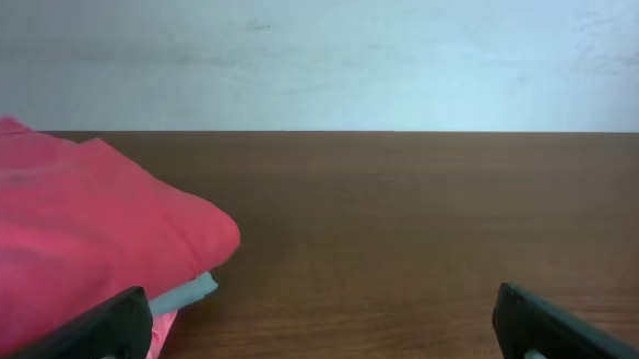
depth margin point column 57, row 146 over point column 91, row 347 - 22.5 cm
point column 209, row 43–point column 91, row 347 distance - 54.2 cm
farther from lens, point column 516, row 23 or point column 528, row 262 - point column 516, row 23
